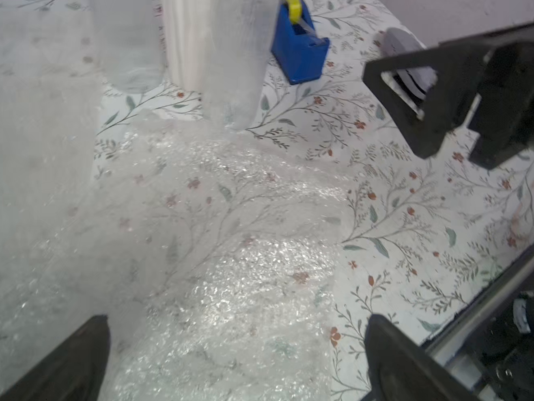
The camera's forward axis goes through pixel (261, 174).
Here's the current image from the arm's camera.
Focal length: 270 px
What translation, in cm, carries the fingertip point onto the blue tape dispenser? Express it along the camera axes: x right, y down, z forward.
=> (7.9, -22.7, 31.4)
